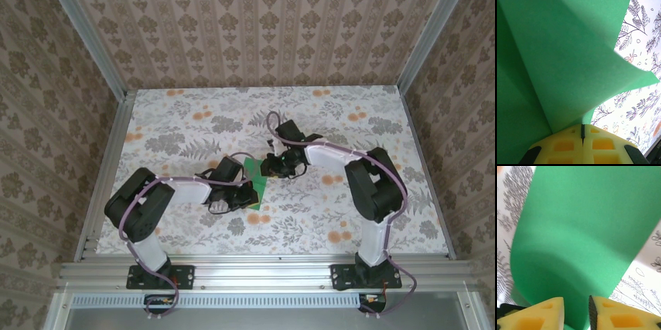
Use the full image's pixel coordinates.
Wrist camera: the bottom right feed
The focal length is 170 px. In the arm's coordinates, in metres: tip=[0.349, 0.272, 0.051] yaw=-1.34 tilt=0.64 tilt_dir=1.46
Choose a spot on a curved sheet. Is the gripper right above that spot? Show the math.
Curved sheet: pixel (592, 234)
Where the gripper would land: (609, 275)
Gap right in the picture ≈ -0.014 m
Gap up in the picture ≈ 0.029 m
Picture right, in the arm's axes = (cos(yaw), sin(yaw)) = (cos(-1.34), sin(-1.34)) = (0.229, -0.973)
Picture up, in the arm's axes = (-sin(yaw), cos(yaw)) = (0.973, 0.229)
Move = gap right · picture right + gap up · picture up = -0.014 · (0.229, -0.973) + 0.029 · (0.973, 0.229) = (0.025, 0.020) m
Goal = tip + move = (0.349, 0.272) + (0.025, 0.020) = (0.374, 0.292) m
Length of the move = √(0.025² + 0.020²) = 0.032 m
Lined up (within 0.02 m)? 0.032 ≥ 0.02, so no
